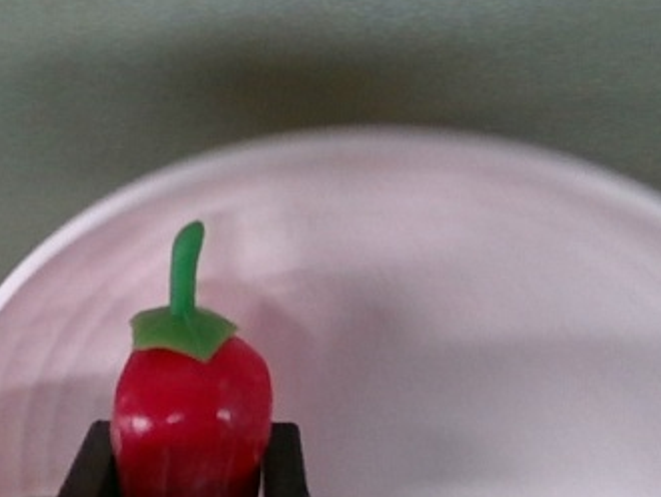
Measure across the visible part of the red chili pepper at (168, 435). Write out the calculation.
Actual span ≈ 2.8 cm
Edge pixels: (111, 435), (269, 435)
Apparent span = 269 - 111 = 158 px
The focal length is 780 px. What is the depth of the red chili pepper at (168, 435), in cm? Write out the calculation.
Depth = focal length × actual span / apparent span = 780 × 2.8 / 158 = 13.8 cm
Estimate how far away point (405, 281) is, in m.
0.16
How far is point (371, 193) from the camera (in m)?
0.16
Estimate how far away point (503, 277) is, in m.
0.16
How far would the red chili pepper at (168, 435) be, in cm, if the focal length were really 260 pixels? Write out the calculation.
Depth = focal length × actual span / apparent span = 260 × 2.8 / 158 = 4.6 cm
